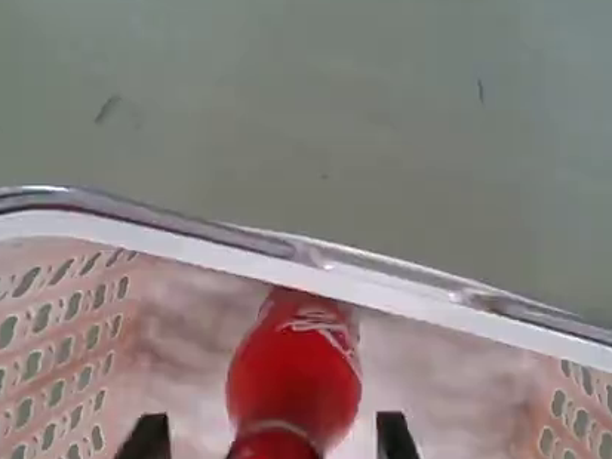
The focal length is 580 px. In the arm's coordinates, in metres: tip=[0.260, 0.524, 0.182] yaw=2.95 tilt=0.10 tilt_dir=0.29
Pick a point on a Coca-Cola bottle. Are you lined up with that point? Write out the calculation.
Coca-Cola bottle: pixel (285, 406)
Where the gripper would land: (280, 420)
Gap right in the image ≈ 0.000 m
Gap up in the image ≈ -0.004 m
Image right, in the arm's axes = (cos(yaw), sin(yaw)) = (cos(2.95), sin(2.95)) = (-0.982, 0.190)
Image up, in the arm's axes = (-sin(yaw), cos(yaw)) = (-0.190, -0.982)
Move = gap right · image right + gap up · image up = 0.000 · (-0.982, 0.190) + (-0.004) · (-0.190, -0.982) = (0.001, 0.004) m
Goal = tip + move = (0.260, 0.524) + (0.001, 0.004) = (0.261, 0.528) m
Distance to move = √(0.001² + 0.004²) = 0.004 m
Lined up (within 0.02 m)? 0.004 < 0.02, so yes
